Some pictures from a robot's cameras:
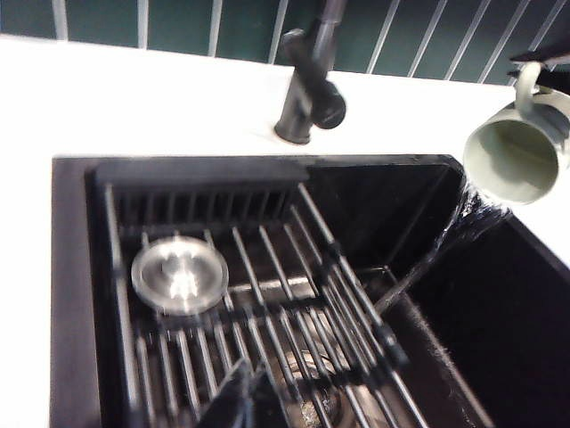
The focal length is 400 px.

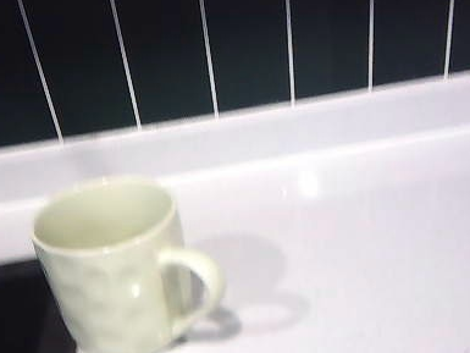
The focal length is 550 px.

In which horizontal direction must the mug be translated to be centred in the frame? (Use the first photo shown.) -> left
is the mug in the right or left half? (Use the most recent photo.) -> left
